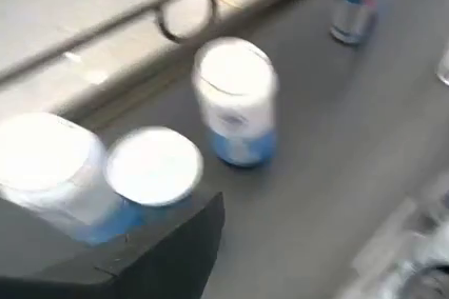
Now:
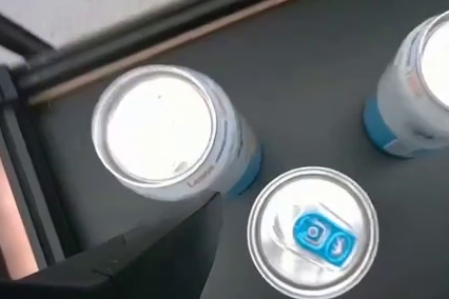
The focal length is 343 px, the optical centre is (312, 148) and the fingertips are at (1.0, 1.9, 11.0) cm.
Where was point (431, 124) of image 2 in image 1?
[233, 107]
